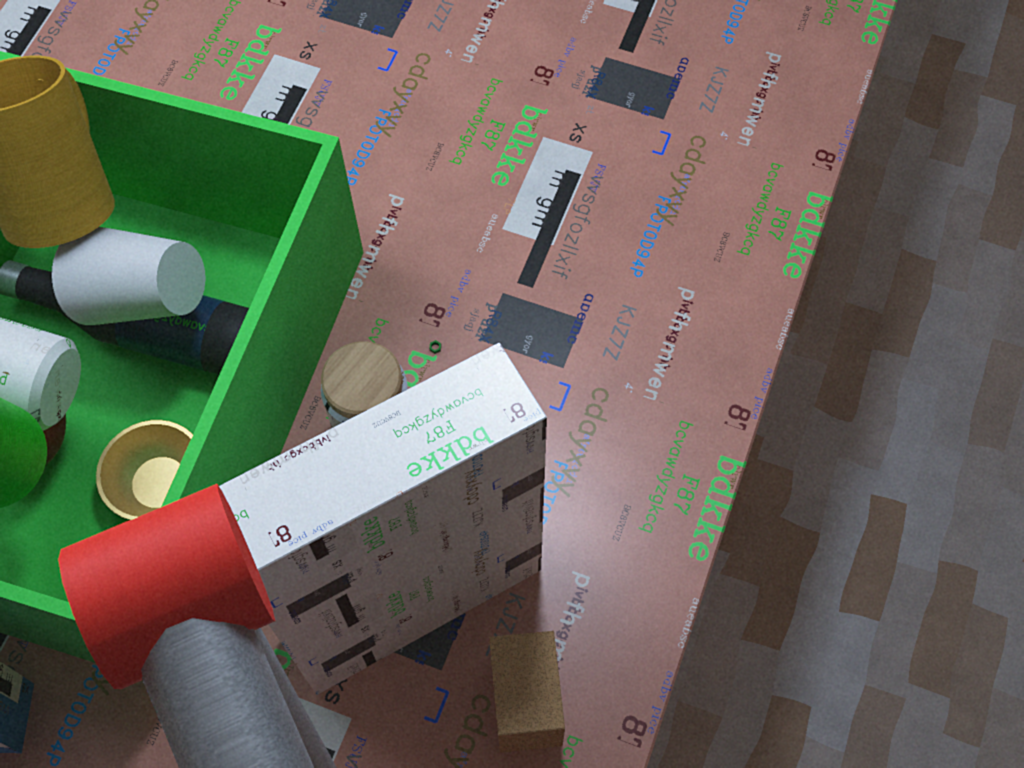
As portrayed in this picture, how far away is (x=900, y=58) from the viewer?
2.009m

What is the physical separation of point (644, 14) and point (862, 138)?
2.601 ft

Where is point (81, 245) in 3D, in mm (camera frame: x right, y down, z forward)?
(-325, -105, 991)

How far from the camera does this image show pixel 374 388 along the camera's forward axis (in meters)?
0.974

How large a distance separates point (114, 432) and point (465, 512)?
0.395 meters

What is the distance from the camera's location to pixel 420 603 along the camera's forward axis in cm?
92.9

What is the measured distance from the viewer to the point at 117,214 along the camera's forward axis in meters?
1.164

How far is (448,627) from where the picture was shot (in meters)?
1.006

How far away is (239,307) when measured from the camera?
106.5 centimetres

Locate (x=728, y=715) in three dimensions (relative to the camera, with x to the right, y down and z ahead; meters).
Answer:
(0.263, 0.402, 1.590)

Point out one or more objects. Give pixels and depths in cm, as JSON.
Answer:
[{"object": "mug", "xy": [47, 156], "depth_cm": 93.8}]

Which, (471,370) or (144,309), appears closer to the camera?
(471,370)

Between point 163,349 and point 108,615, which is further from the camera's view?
point 163,349

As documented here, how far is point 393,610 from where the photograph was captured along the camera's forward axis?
0.909 m

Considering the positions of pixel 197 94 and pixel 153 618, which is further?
pixel 197 94

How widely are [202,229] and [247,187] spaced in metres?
0.091

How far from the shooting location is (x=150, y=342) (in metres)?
1.060

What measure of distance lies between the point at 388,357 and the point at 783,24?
548 millimetres
